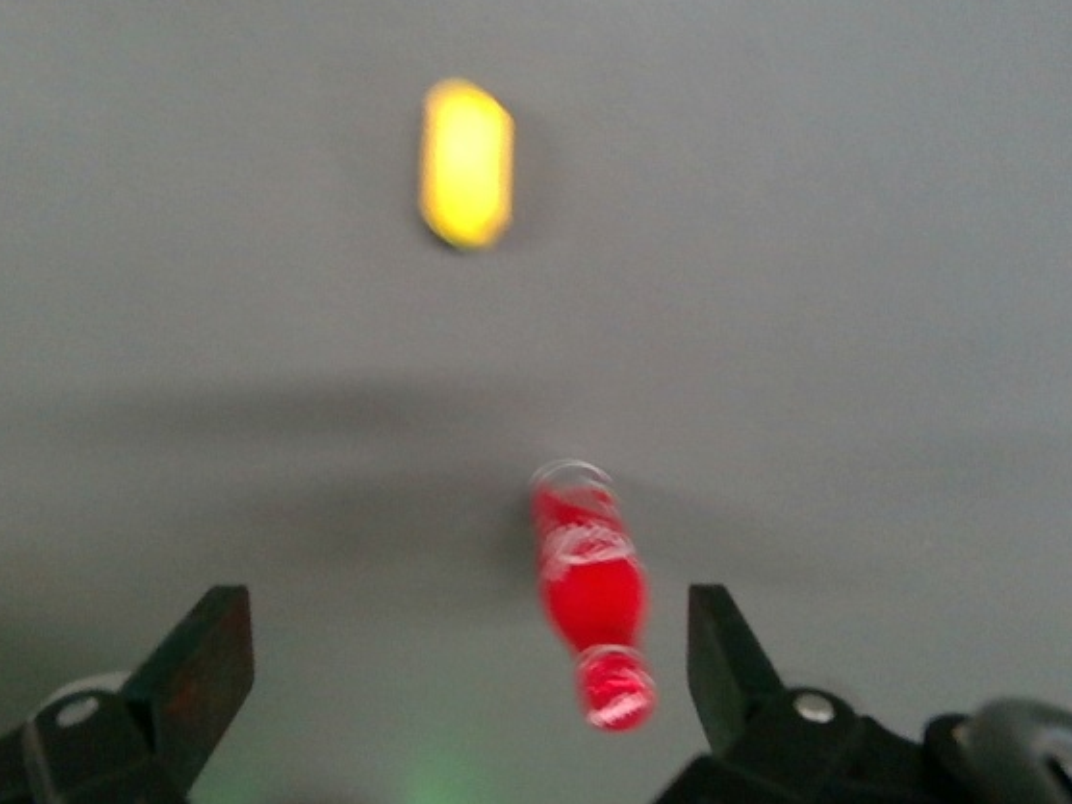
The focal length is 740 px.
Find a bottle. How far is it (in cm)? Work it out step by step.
Location: (595, 589)
Edges: (541, 599), (646, 590)
Size in the image = √((646 − 541)² + (599 − 590)²) = 105 px
Actual size ≈ 5.0 cm
Depth = focal length × actual size / size in the image = 740 × 5.0 / 105 = 35.2 cm
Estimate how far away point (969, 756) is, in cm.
8.4
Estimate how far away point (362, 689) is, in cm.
50.5
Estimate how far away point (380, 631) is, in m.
0.493
